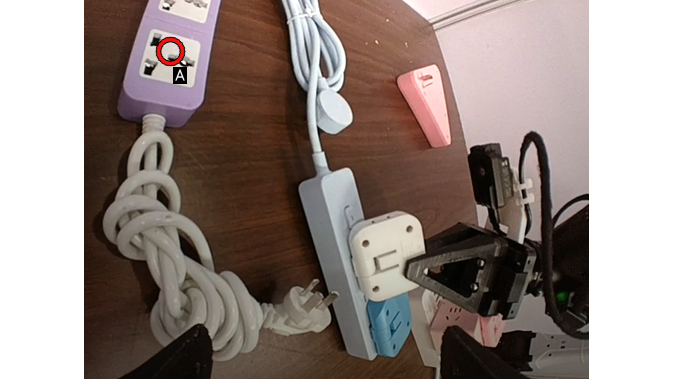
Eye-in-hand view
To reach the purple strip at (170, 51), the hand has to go left.
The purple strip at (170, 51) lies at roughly fourteen centimetres from the camera.
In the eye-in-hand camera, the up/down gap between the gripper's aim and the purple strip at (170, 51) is eleven centimetres up.
